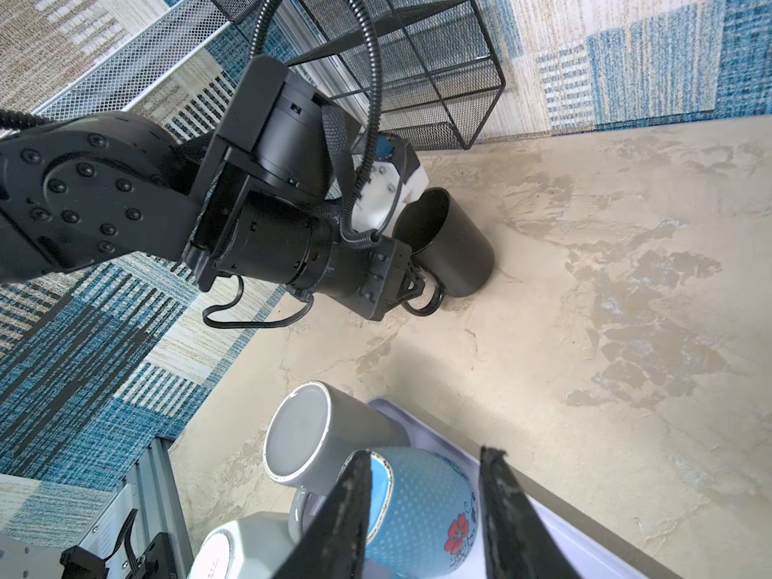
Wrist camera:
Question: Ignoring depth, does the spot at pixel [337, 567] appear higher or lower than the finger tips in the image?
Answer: lower

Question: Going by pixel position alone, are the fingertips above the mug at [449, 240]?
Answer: nope

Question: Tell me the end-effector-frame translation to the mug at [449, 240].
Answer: 2.8 cm right, 2.6 cm down, 25.8 cm forward

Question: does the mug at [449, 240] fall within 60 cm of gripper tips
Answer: yep

